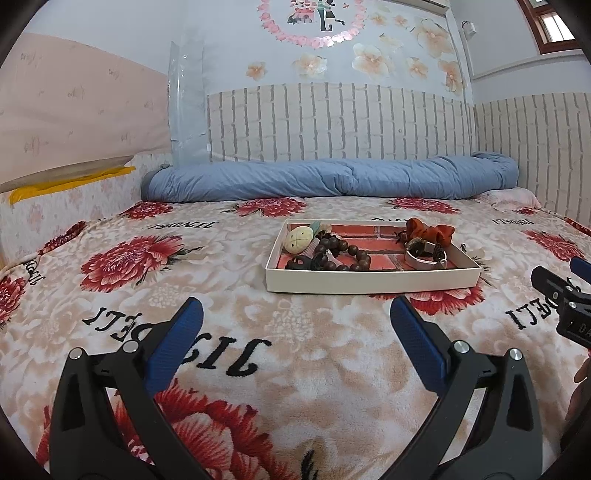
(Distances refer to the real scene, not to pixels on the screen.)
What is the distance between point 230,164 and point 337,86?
0.79 metres

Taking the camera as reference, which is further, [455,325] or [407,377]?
[455,325]

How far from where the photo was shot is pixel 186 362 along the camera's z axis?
179mm

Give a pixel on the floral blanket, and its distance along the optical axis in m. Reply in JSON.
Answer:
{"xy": [110, 303], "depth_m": 0.254}

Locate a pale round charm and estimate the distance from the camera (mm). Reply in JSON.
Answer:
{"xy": [298, 239], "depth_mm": 378}

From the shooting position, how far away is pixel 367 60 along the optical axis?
1047mm

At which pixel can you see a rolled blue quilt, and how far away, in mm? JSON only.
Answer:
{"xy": [332, 180], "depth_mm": 899}

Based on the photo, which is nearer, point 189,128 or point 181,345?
point 181,345

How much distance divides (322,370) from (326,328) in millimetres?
62

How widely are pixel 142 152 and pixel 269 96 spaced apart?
782 millimetres

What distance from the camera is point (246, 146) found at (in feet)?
4.18

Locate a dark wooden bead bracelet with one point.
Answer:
(347,254)

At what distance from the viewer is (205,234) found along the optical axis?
540 millimetres

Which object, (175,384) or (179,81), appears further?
(179,81)

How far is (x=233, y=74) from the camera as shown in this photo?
111.6 centimetres

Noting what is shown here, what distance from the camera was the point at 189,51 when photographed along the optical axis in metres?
1.02

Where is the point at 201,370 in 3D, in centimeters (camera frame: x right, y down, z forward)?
(-8.7, 12.6, 17.2)

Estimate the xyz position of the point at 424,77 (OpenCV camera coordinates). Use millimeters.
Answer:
(842, -1031, 1045)

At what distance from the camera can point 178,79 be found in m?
1.08

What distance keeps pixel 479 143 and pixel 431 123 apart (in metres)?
0.43

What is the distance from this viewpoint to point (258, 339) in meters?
0.22
